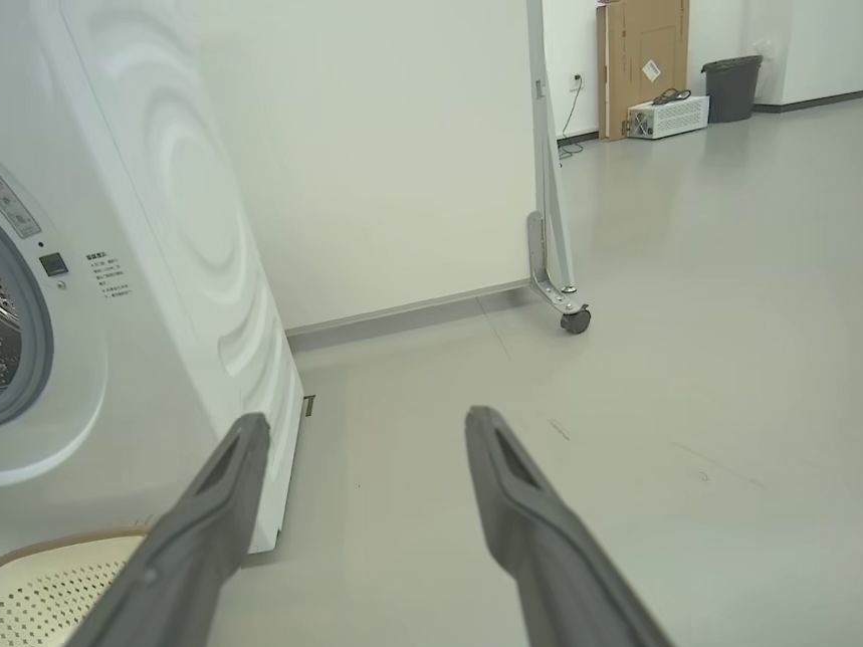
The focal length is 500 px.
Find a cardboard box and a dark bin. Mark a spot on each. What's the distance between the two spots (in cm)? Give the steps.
Cardboard box: pixel (626, 36), depth ≈ 227.9 cm
Dark bin: pixel (728, 73), depth ≈ 248.2 cm
Difference in the image plane ≈ 65.4 cm
Depth difference = 248.2 - 227.9 = 20.3 cm
Total distance = sqrt(difference in the image plane^2 + depth difference^2) = sqrt(65.4^2 + 20.3^2) = 68.5 cm
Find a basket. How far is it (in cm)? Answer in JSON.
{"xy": [28, 599], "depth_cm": 61.5}
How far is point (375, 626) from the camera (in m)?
0.565
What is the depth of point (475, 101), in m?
0.970
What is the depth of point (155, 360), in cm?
51.6
